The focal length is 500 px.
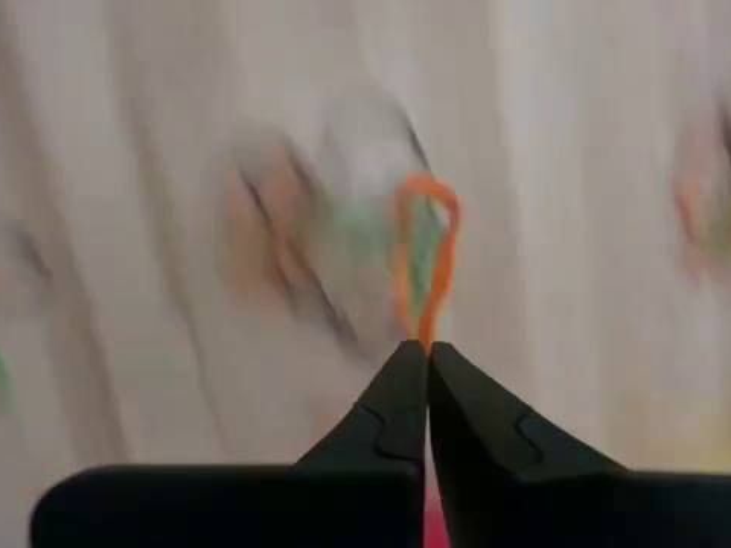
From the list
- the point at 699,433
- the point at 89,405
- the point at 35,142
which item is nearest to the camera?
the point at 35,142

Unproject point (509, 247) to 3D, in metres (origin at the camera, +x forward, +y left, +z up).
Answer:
(0.289, -0.085, 0.016)

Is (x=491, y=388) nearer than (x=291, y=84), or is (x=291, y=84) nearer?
(x=491, y=388)

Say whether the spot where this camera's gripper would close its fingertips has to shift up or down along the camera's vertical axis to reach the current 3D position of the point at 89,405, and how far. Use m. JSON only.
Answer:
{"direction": "down", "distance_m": 0.049}

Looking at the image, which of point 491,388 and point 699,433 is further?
point 699,433

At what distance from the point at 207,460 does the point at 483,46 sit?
27.4 centimetres

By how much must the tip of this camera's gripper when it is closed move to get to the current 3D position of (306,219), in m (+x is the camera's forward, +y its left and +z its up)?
(0.156, 0.045, 0.048)

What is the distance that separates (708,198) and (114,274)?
0.357 metres

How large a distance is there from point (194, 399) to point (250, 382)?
31mm

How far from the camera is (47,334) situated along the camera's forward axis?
25.0 centimetres

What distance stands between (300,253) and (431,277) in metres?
0.076

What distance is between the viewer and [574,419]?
31.7 cm

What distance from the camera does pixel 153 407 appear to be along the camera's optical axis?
265 mm

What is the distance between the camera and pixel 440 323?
28.9 cm

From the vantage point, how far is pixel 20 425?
25.4 centimetres

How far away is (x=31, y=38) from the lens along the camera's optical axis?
230 mm

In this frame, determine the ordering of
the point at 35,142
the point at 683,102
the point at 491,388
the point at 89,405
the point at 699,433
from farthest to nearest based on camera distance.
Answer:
the point at 699,433
the point at 683,102
the point at 89,405
the point at 35,142
the point at 491,388

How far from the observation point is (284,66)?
252 mm

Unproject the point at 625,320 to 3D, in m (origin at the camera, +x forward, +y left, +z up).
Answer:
(0.312, -0.168, -0.030)

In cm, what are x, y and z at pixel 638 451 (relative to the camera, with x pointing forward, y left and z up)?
(33.1, -18.8, -12.2)

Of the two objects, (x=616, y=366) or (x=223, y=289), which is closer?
(x=223, y=289)

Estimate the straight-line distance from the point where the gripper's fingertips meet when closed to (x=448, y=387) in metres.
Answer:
0.026

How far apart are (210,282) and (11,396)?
0.112m

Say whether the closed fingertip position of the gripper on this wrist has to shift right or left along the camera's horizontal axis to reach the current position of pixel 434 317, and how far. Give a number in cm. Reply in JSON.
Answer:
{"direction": "right", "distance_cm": 2.6}

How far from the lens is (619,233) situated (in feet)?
0.991

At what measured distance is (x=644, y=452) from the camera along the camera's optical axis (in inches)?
13.06

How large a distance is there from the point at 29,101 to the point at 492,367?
0.916ft
